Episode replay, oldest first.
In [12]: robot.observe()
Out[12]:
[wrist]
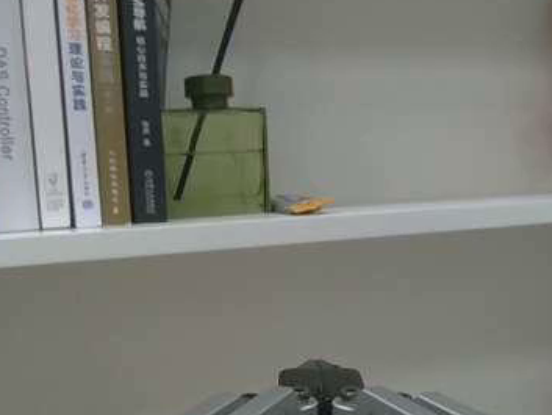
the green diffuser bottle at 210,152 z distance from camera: 51.8 centimetres
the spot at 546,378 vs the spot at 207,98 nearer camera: the spot at 207,98
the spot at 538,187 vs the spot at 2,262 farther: the spot at 538,187
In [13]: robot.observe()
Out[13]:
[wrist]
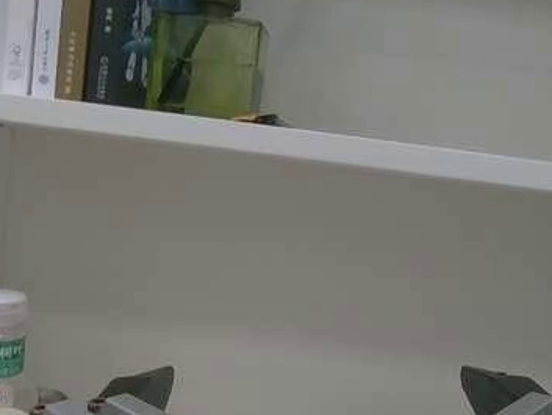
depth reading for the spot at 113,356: 66.0 centimetres
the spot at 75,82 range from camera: 45.5 centimetres
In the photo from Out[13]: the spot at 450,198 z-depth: 63.7 centimetres
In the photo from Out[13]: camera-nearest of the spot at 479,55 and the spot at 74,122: the spot at 74,122
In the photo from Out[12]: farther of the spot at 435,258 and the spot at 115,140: the spot at 435,258
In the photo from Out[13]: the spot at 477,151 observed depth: 63.0 centimetres
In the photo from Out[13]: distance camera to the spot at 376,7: 62.8 centimetres
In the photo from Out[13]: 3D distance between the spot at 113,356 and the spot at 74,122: 33.7 centimetres
